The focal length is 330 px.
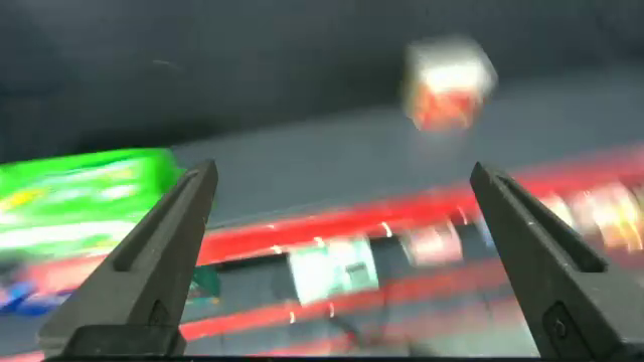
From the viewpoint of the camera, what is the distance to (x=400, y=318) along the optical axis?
1.136 m

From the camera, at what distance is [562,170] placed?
39.5cm

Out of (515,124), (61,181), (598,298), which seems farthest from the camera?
(515,124)

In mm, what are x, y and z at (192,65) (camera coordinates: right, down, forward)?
(-211, -201, 550)

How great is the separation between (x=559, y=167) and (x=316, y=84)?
34.2cm

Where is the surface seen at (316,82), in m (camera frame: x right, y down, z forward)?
(-0.006, -0.161, 0.513)

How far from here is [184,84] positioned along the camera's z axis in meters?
0.529

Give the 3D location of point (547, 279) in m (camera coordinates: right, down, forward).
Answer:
(0.060, 0.024, 0.086)

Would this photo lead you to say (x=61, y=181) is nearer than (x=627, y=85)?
Yes

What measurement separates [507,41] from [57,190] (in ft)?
2.118

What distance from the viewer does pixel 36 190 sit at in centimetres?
30.4

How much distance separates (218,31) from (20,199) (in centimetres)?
35.3

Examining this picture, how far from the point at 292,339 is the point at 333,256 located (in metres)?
0.551

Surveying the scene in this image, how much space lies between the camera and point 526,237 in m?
0.095

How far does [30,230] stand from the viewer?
0.308 metres

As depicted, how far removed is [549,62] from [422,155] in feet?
0.926

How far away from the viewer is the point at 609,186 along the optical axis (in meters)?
0.398

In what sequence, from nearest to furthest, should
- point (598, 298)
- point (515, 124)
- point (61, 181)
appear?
point (598, 298) < point (61, 181) < point (515, 124)

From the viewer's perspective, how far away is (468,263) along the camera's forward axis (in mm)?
767

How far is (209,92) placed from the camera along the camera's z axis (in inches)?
20.30

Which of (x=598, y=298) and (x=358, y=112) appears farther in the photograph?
(x=358, y=112)

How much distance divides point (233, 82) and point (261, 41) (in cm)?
8.4

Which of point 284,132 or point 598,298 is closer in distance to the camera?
point 598,298
